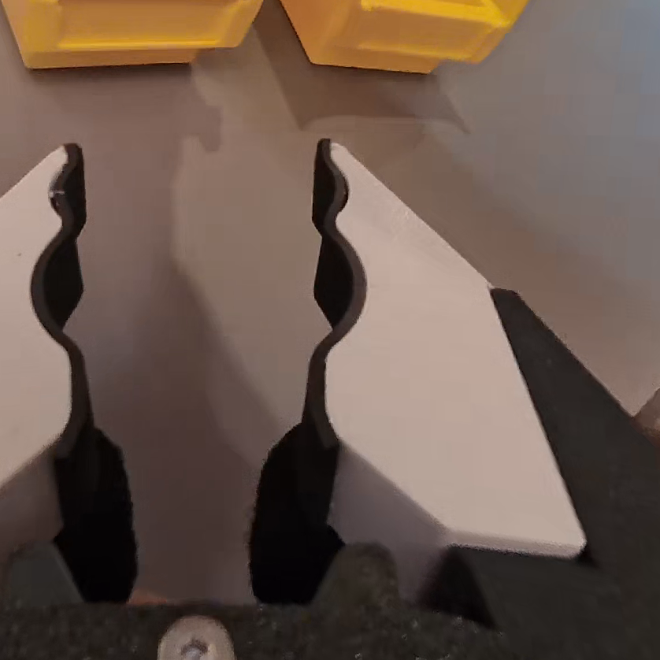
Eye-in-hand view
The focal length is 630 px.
How far into the scene is the spot at (484, 347), counting from the camera?

90 mm

How far into the scene is the spot at (572, 241), counting from the camera?

343 mm

How far into the scene is the spot at (105, 249), counting from the camera?

214 mm

How far into the scene is the spot at (175, 60), counting from the camera?

259 mm

How far into the scene is the spot at (139, 153), counting from the camera?

241 mm

How far into the scene is the spot at (344, 535), counting from the camera?

84 mm

